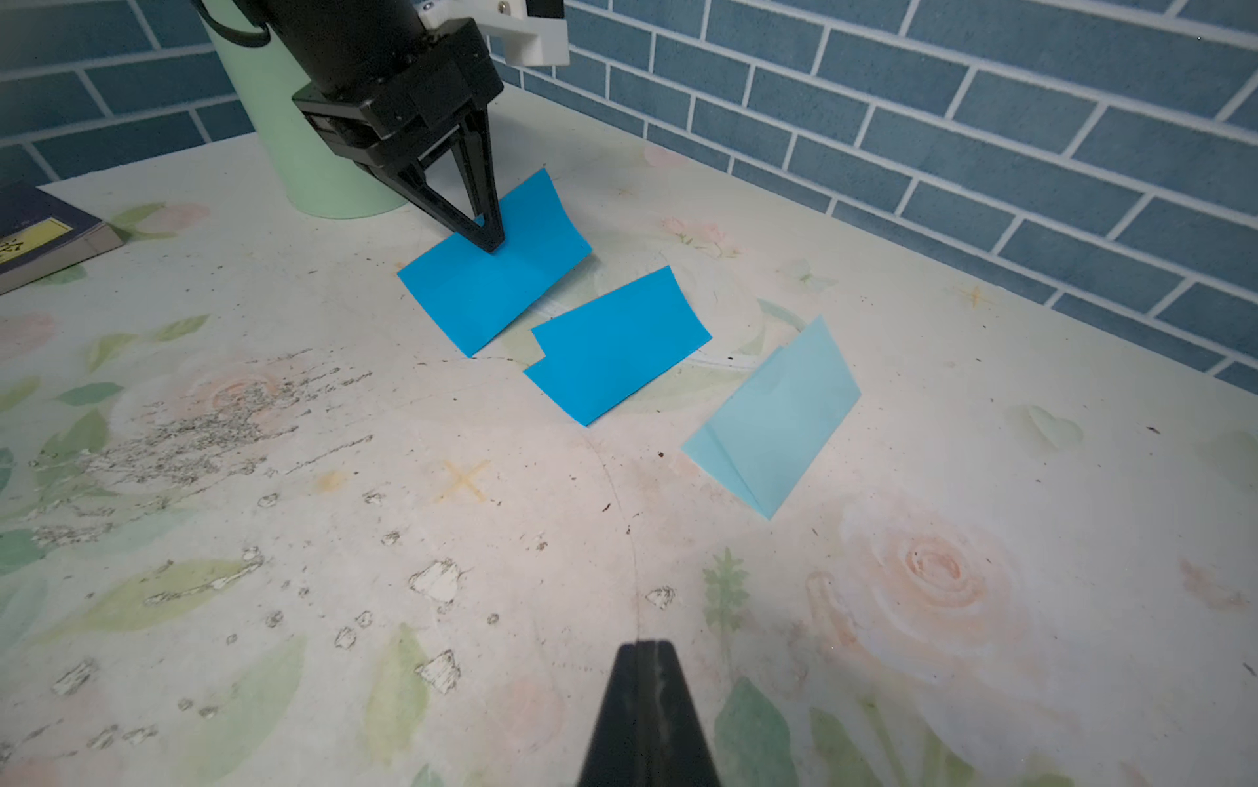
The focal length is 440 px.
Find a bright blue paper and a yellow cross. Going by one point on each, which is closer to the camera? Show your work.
Bright blue paper: pixel (474, 290), depth ≈ 29.1 cm
Yellow cross: pixel (460, 477), depth ≈ 23.1 cm
Depths: 23.1 < 29.1
Closer to the camera: yellow cross
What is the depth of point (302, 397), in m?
0.25
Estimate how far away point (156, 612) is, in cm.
18.0
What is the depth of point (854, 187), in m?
0.46
